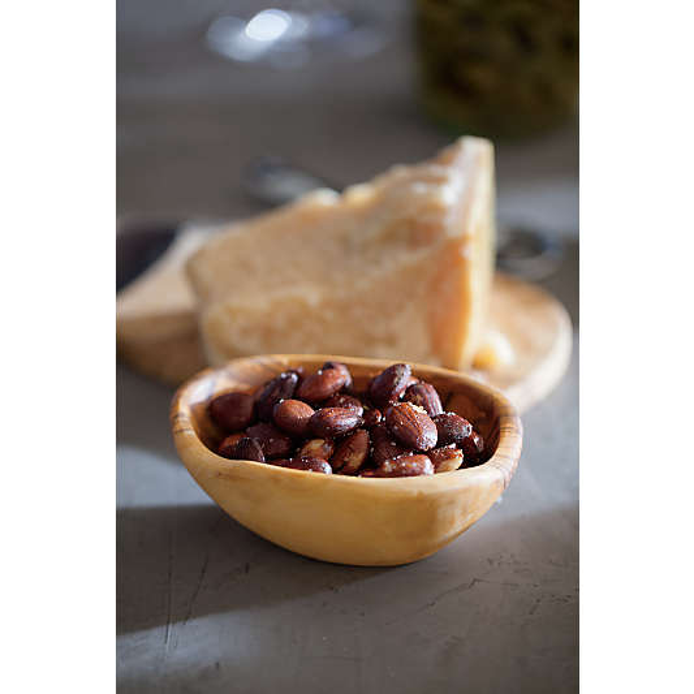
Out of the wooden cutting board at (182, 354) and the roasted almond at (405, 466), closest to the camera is the roasted almond.
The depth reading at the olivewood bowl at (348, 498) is 0.511m.
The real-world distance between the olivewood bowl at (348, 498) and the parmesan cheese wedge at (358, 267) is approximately 0.172m.
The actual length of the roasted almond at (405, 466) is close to 0.020m.
